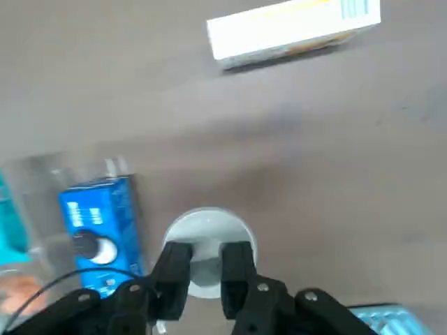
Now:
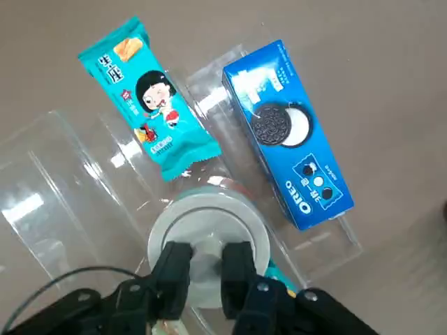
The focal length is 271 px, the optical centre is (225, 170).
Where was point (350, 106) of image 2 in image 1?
hidden
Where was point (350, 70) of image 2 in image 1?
[204, 199]
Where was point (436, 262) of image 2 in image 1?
out of view
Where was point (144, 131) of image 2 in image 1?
out of view
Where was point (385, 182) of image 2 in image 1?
hidden
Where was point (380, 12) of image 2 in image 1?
[242, 163]
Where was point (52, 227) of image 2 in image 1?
out of view
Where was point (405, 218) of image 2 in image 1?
[216, 318]
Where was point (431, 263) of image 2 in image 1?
out of view
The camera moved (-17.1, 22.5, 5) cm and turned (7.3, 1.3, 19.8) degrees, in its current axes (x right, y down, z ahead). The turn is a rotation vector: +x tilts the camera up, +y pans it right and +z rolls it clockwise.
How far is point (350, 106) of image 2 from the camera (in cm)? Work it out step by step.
Match in image 1: hidden, so can't triangulate
Depth by eye: about 33.8 cm
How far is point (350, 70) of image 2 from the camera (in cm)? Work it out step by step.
Match in image 1: (204, 199)
Lens distortion: small
With the camera's turn undone = (204, 199) rotated by (-7.3, -1.3, -19.8) degrees = (215, 241)
Parallax in y = 241 - 70 = 171 px
Pixels from centre = 241 - 170 = 71 px
Depth = (focal length * move down - pixels from centre * move ahead) / parallax = (271 * 22.5 - 71 * 5) / 171 = (6097.5 - 355) / 171 = 5742.5 / 171 = 33.6 cm
